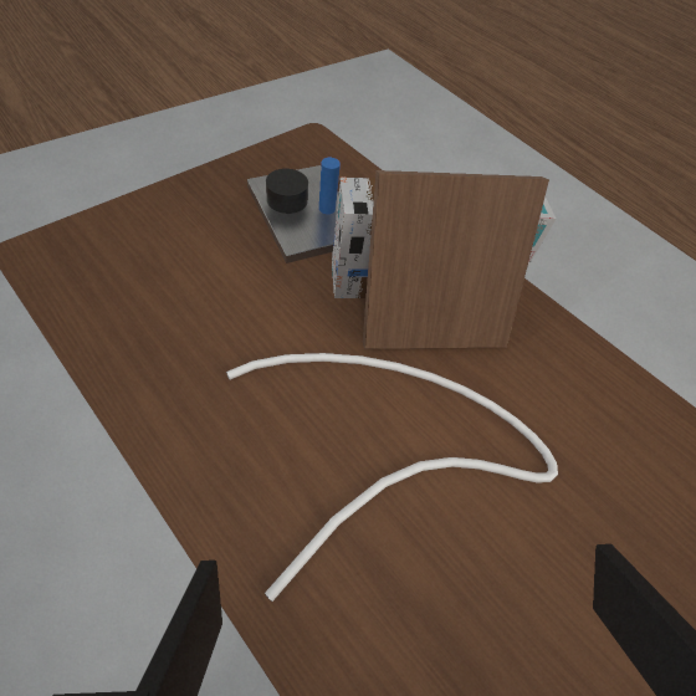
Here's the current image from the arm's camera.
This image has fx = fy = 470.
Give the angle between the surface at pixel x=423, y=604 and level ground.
~0°
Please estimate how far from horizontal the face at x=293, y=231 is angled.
~0°
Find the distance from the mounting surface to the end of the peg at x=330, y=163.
~1.7 inches
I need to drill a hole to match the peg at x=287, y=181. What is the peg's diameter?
~1.3 inches
